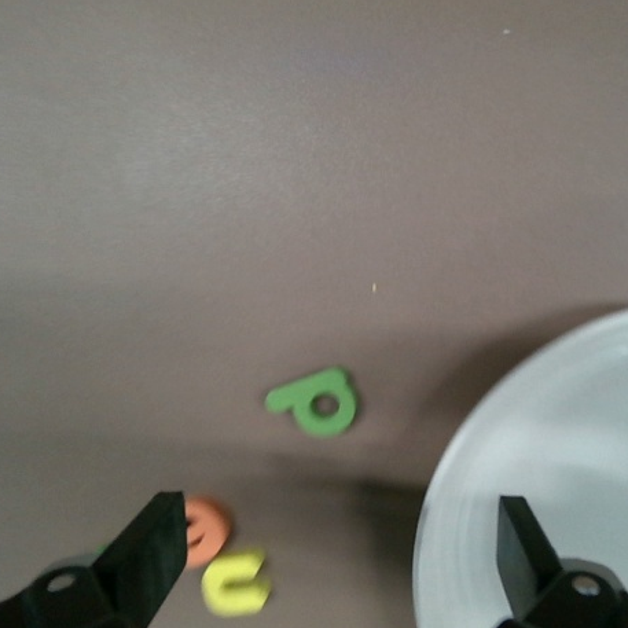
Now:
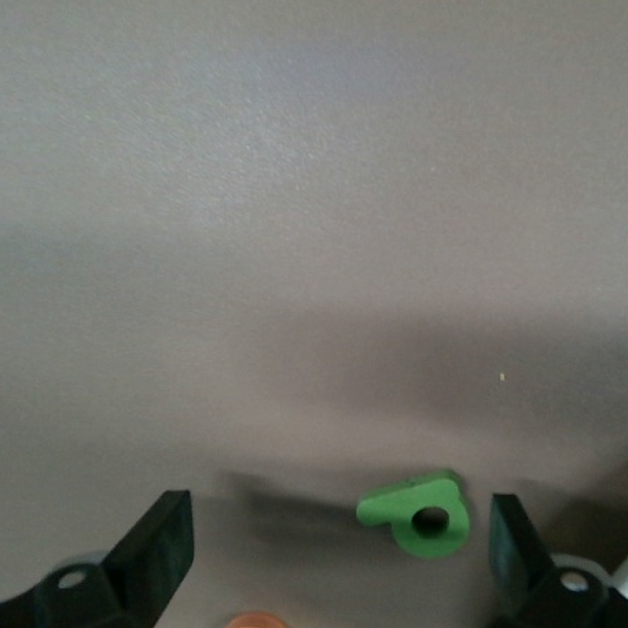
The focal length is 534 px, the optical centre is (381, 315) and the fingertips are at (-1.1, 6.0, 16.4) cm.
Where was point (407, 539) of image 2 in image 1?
[308, 421]
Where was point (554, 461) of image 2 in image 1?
[417, 356]
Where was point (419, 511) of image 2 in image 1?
[315, 397]
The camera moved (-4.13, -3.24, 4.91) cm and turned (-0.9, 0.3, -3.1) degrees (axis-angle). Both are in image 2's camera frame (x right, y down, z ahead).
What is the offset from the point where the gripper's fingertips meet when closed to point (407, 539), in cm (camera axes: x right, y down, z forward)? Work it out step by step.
Same point in image 1: (308, 421)
Lens distortion: small
Without the rotation = (308, 421) rotated by (0.9, -0.3, 3.1) degrees = (300, 408)
Disparity in y = 408 - 539 = -131 px
Pixels from centre = 408 - 315 = 93 px
Depth = (focal length * move down - pixels from centre * move ahead) / disparity = (534 * (-3.24) - 93 * 4.91) / (-131) = (-1730.16 - 456.63) / (-131) = -2186.79 / (-131) = 16.7 cm
Right of the camera = (x - centre x) * depth / focal length = (407 - 381) * 16.7 / 534 = 0.8 cm
Down from the camera = (y - centre y) * depth / focal length = (539 - 315) * 16.7 / 534 = 7.0 cm
Offset = (right, down, depth) - fingertips = (0.8, 7.0, 16.7) - (-1.1, 6.0, 16.4) = (1.9, 1.0, 0.3) cm
Is that point where the fingertips would close? maybe
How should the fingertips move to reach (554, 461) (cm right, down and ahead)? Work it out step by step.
Same point in image 1: (417, 356)
Lens distortion: small
Without the rotation = (417, 356) rotated by (0.9, -0.3, 3.1) degrees = (412, 349)
Disparity in x = 412 - 554 = -142 px
Pixels from centre = 412 - 381 = 31 px
Depth = (focal length * move right - pixels from centre * move ahead) / disparity = (534 * (-4.13) - 31 * 4.91) / (-142) = (-2205.42 - 152.21) / (-142) = -2357.63 / (-142) = 16.6 cm
Right of the camera = (x - centre x) * depth / focal length = (554 - 381) * 16.6 / 534 = 5.4 cm
Down from the camera = (y - centre y) * depth / focal length = (461 - 315) * 16.6 / 534 = 4.5 cm
Offset = (right, down, depth) - fingertips = (5.4, 4.5, 16.6) - (-1.1, 6.0, 16.4) = (6.5, -1.5, 0.2) cm
Is that point where the fingertips would close? no
